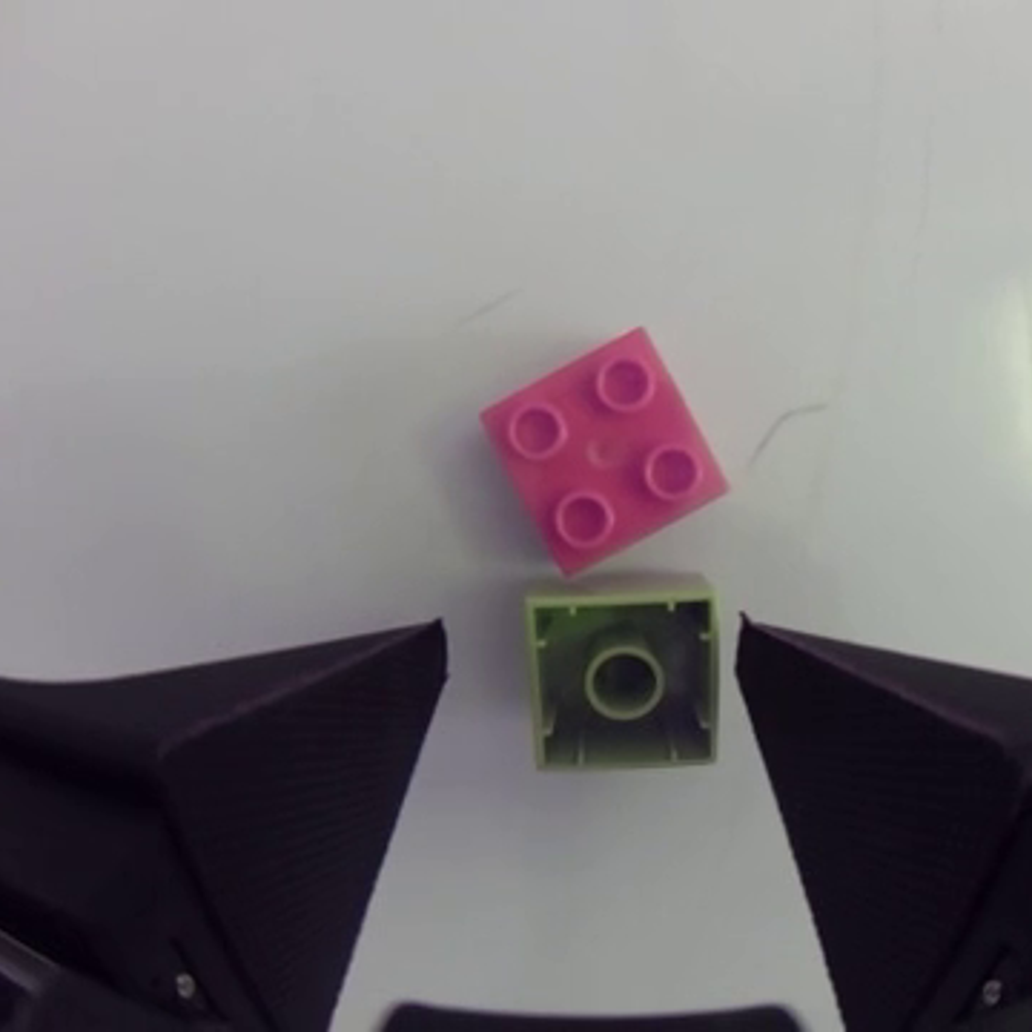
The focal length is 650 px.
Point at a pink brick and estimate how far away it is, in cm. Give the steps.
Pixel: (594, 431)
Edge pixels: (519, 497), (686, 407)
Size in the image = √((686 - 519)² + (497 - 407)²) = 190 px
Real size ≈ 3.1 cm
Depth = focal length × real size / size in the image = 650 × 3.1 / 190 = 10.6 cm
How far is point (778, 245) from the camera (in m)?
0.123
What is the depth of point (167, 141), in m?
0.128
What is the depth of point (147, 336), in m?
0.129
